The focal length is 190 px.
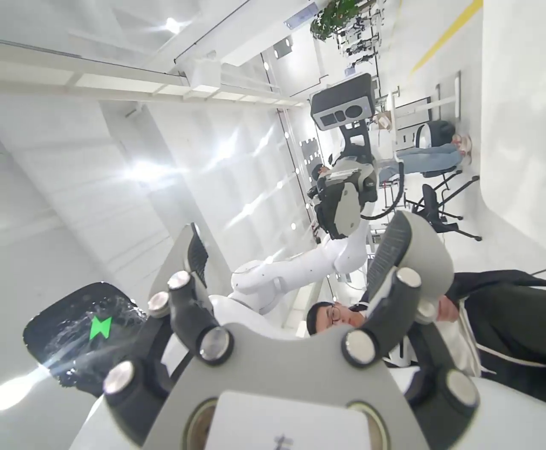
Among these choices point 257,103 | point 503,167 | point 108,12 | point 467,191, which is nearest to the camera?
point 503,167

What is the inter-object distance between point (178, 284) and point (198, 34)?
6365 millimetres

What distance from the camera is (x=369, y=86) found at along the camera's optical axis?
0.611 feet

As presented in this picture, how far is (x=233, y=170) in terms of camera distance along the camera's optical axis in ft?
16.932

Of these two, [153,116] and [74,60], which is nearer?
[74,60]

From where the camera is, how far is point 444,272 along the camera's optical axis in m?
0.076

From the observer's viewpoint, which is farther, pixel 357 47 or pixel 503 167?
pixel 357 47

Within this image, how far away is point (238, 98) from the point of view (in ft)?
17.719

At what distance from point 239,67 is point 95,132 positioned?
13.296 feet

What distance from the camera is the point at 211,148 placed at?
15.648ft

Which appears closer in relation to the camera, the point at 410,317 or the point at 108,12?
the point at 410,317

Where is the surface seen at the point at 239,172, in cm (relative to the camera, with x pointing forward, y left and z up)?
(531.7, 138.5, 107.0)

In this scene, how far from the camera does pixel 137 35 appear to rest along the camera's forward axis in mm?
3923

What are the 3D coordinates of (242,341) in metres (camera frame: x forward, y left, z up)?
(0.060, 0.015, -0.042)

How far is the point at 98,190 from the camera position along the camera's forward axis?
3316 mm

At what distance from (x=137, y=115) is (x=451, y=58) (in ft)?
16.983

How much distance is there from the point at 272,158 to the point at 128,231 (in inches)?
168.23

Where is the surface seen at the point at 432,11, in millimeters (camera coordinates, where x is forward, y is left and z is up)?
(2321, -1754, 2445)

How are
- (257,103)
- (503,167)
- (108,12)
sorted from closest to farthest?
(503,167) → (108,12) → (257,103)

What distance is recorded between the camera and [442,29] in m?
2.162

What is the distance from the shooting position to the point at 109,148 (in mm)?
3465

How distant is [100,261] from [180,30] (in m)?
5.134

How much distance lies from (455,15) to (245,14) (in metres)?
4.094
